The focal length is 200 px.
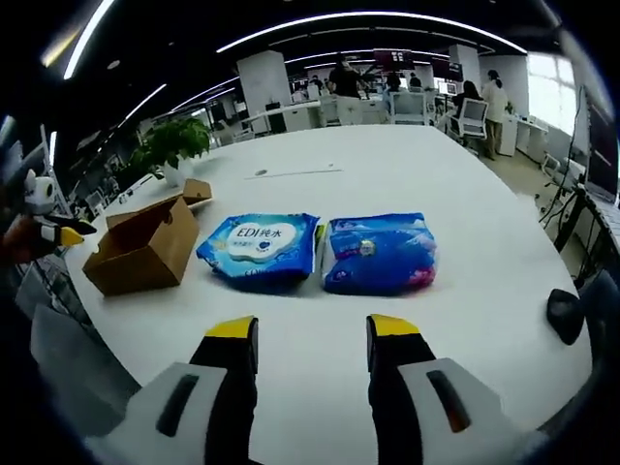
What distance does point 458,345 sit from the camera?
0.145 metres

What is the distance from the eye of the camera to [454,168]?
0.440 meters

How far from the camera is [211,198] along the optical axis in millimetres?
507

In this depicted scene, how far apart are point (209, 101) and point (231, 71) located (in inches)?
44.05

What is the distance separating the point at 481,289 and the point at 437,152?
515mm

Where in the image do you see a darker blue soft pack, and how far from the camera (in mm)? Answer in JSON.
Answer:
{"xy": [380, 255], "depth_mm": 203}

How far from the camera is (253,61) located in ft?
13.060

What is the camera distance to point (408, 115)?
1991mm

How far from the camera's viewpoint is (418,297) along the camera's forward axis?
204 millimetres

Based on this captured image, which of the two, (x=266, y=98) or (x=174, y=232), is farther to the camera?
(x=266, y=98)

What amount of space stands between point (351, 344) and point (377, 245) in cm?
10.7

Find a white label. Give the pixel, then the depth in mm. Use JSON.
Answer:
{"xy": [260, 249], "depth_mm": 266}

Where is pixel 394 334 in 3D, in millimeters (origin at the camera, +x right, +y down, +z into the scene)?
(39, 49, 79)

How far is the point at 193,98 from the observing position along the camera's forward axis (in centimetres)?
440.5

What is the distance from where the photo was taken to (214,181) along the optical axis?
2.107ft

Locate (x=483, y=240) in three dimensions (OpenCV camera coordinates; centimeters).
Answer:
(27.7, 1.9, 24.0)

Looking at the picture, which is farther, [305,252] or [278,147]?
[278,147]

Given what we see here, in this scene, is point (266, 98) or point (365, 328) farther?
point (266, 98)

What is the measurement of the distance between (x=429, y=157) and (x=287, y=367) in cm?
61.7
